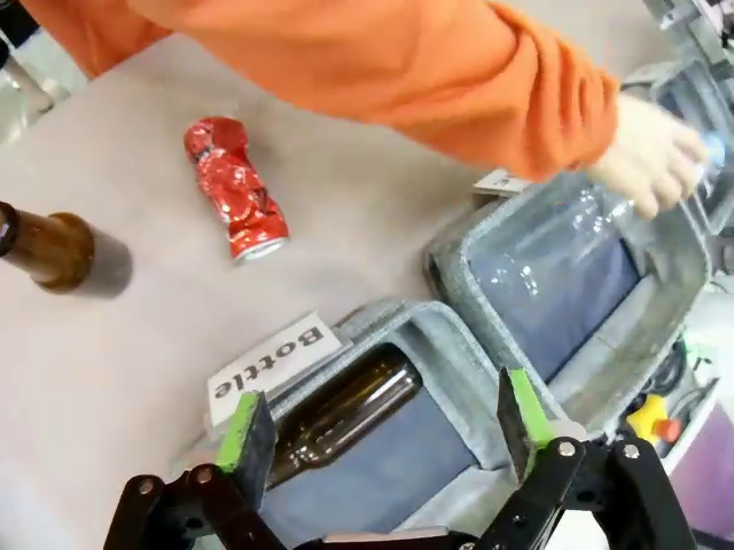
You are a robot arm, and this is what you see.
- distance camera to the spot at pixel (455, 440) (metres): 0.390
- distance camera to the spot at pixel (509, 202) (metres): 0.332
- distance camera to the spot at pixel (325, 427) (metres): 0.312
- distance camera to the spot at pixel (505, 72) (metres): 0.189
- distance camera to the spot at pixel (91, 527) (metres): 0.290
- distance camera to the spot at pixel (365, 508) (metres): 0.361
